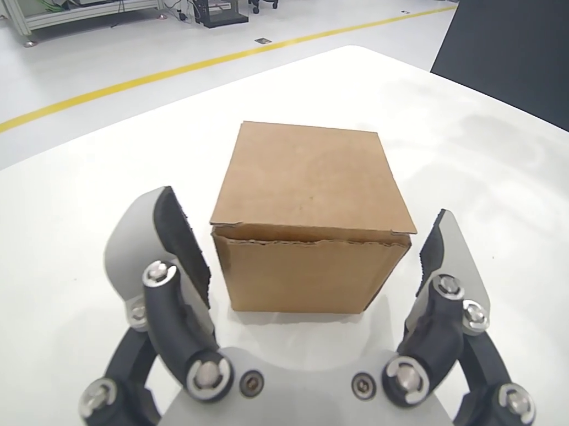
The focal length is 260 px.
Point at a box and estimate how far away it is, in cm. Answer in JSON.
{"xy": [312, 222], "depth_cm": 10.5}
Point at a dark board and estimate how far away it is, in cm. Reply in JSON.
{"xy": [551, 37], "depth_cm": 67.9}
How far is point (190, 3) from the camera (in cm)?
245.7
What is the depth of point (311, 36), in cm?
258.9
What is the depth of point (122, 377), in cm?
6.9
